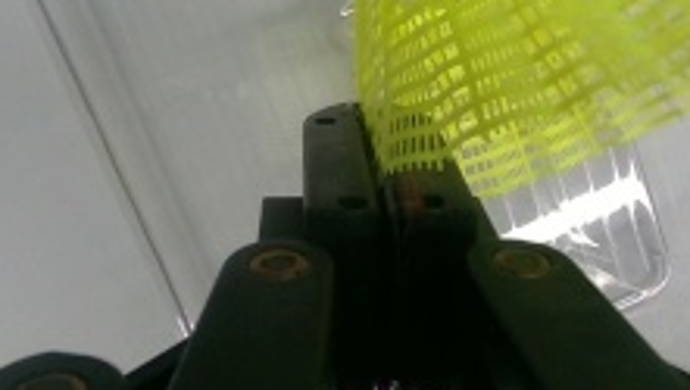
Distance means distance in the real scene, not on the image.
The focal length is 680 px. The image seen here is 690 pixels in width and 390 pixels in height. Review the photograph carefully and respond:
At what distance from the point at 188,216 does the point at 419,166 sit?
127 millimetres

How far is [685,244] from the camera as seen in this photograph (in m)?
0.27

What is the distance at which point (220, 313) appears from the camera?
7.1 centimetres

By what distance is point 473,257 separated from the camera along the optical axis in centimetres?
8.4

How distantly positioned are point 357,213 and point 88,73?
0.476 feet

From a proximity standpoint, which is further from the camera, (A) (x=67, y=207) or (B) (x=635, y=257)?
(B) (x=635, y=257)

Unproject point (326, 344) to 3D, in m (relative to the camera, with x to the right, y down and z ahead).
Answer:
(-0.002, 0.015, 0.068)

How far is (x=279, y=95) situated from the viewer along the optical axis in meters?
0.22

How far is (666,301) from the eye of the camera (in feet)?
0.86

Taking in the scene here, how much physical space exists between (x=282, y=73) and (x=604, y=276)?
140 mm

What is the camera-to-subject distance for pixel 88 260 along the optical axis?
0.20 metres

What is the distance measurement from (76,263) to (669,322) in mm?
217

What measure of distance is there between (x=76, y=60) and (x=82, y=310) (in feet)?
0.25

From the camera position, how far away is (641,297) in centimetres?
25.9

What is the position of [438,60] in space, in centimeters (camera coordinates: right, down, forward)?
(1.4, -2.0, 10.0)

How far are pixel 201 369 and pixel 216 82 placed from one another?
0.16 meters

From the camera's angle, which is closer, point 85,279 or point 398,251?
point 398,251

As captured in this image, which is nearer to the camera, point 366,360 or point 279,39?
point 366,360

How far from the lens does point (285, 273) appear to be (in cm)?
7.9

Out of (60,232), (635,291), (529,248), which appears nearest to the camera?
(529,248)

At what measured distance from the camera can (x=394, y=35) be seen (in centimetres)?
10.2

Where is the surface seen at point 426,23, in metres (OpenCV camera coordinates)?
(0.012, -0.025, 0.100)

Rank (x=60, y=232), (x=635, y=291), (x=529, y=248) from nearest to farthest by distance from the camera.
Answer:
(x=529, y=248) < (x=60, y=232) < (x=635, y=291)
